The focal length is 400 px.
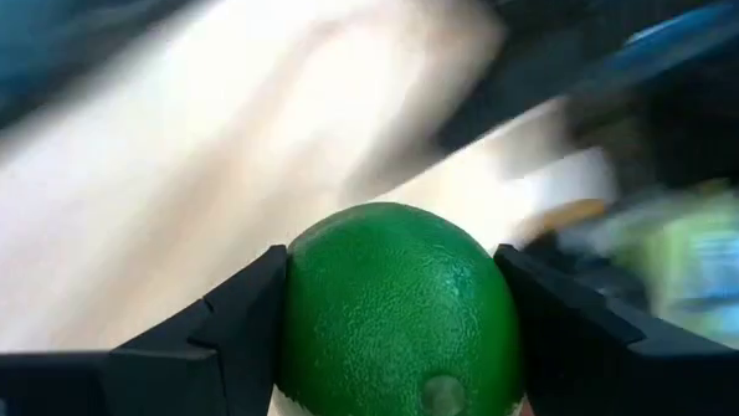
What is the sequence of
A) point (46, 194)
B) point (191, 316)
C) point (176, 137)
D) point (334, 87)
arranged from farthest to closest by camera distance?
point (334, 87)
point (176, 137)
point (46, 194)
point (191, 316)

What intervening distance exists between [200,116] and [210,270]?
9.2 cm

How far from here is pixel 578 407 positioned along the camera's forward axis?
7.3 centimetres

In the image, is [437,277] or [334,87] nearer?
[437,277]

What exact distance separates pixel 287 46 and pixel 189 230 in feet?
0.523

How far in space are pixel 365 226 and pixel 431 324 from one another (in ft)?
0.088

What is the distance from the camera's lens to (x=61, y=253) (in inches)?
7.00

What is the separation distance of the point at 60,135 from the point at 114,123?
0.025m

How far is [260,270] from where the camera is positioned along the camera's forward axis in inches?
3.52

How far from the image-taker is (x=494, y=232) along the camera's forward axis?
394mm

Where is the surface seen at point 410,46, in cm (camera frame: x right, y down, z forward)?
(4.0, -15.9, 39.8)

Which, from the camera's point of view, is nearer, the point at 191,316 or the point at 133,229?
the point at 191,316

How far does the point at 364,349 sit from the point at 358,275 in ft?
0.049

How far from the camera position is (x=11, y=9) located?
0.191 meters

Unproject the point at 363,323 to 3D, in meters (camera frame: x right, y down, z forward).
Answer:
(-0.001, 0.022, 0.078)

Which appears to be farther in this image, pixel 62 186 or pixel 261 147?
pixel 261 147

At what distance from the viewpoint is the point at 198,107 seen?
23.9 cm

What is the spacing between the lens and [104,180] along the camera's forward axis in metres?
0.196

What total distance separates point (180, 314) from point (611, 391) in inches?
2.83

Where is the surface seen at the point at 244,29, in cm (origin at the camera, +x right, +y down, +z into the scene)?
(-8.7, -12.4, 27.8)

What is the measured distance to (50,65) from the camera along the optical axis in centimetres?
19.4

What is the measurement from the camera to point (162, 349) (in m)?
0.058

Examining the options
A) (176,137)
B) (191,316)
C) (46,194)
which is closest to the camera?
(191,316)
